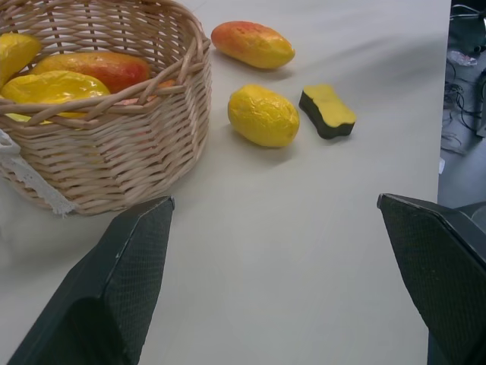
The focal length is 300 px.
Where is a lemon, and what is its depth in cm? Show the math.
Position in the image: (262, 115)
Edges: (230, 100), (296, 133)
Apparent span = √((296 − 230)² + (133 − 100)²) = 74 px
True span ≈ 6.9 cm
Distance = focal length × true span ÷ apparent span = 300 × 6.9 ÷ 74 = 28.0 cm
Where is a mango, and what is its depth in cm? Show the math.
Position in the image: (254, 43)
Edges: (245, 63), (261, 25)
Apparent span = √((261 − 245)² + (63 − 25)²) = 41 px
True span ≈ 4.9 cm
Distance = focal length × true span ÷ apparent span = 300 × 4.9 ÷ 41 = 35.9 cm
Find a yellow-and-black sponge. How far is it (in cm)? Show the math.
Position in the image: (331, 117)
Edges: (313, 122), (340, 99)
Apparent span = √((340 − 313)² + (122 − 99)²) = 35 px
True span ≈ 3.8 cm
Distance = focal length × true span ÷ apparent span = 300 × 3.8 ÷ 35 = 32.6 cm
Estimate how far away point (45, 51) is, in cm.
30.0
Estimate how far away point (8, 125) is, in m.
0.16
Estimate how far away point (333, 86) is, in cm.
38.2
